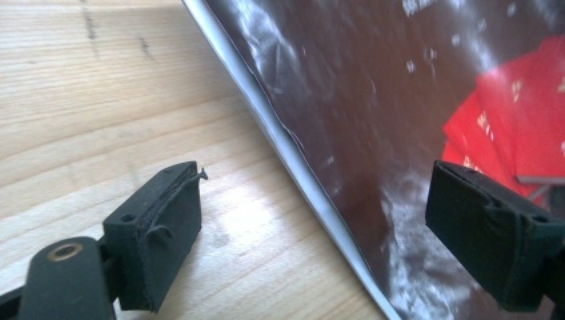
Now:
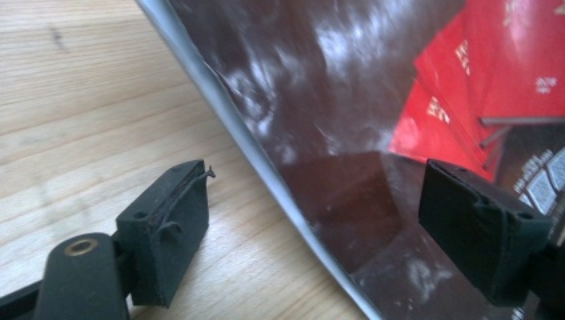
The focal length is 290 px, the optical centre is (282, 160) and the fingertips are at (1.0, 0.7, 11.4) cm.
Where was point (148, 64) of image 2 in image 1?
[218, 72]
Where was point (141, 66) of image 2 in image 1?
[213, 73]
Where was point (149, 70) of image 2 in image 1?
[220, 77]
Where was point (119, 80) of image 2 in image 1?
[195, 85]
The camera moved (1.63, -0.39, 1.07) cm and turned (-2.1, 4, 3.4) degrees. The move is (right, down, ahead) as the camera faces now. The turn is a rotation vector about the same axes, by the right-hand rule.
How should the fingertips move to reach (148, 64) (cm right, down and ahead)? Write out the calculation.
In image 1: (218, 72)
Lens distortion: small
Without the rotation = (218, 72) rotated by (2.1, -4, -3.4) degrees = (190, 63)
Disparity in x = 190 - 148 = 42 px
Pixels from centre = 190 - 282 = -92 px
Depth = (focal length * move right - pixels from centre * move ahead) / disparity = (290 * 1.63 - (-92) * 1.07) / 42 = (472.7 - (-98.44)) / 42 = 571.14 / 42 = 13.6 cm
Right of the camera = (x - centre x) * depth / focal length = (148 - 282) * 13.6 / 290 = -6.3 cm
Down from the camera = (y - centre y) * depth / focal length = (64 - 160) * 13.6 / 290 = -4.5 cm
From the fingertips = (right, down, depth) - fingertips = (-6.3, -4.5, 13.6) - (1.0, 0.7, 11.4) = (-7.3, -5.2, 2.2) cm
Would closing now pinch that exact spot? no
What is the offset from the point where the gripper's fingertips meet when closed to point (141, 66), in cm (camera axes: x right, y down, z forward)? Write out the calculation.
In image 1: (213, 73)
Lens distortion: small
Without the rotation = (213, 73) rotated by (2.1, -4, -3.4) degrees = (185, 64)
Disparity in x = 185 - 141 = 44 px
Pixels from centre = 185 - 282 = -97 px
Depth = (focal length * move right - pixels from centre * move ahead) / disparity = (290 * 1.63 - (-97) * 1.07) / 44 = (472.7 - (-103.79)) / 44 = 576.49 / 44 = 13.1 cm
Right of the camera = (x - centre x) * depth / focal length = (141 - 282) * 13.1 / 290 = -6.4 cm
Down from the camera = (y - centre y) * depth / focal length = (66 - 160) * 13.1 / 290 = -4.2 cm
From the fingertips = (right, down, depth) - fingertips = (-6.4, -4.2, 13.1) - (1.0, 0.7, 11.4) = (-7.4, -4.9, 1.7) cm
Would closing now pinch that exact spot? no
